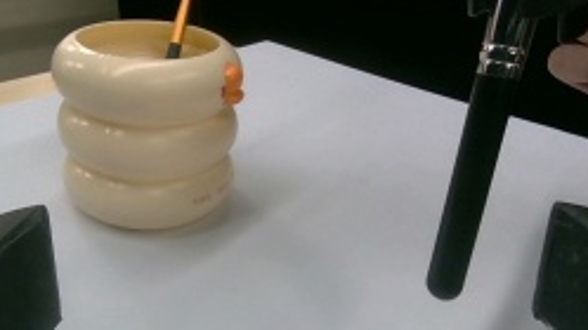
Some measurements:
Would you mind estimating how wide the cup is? 98 millimeters
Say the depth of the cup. 252 millimeters
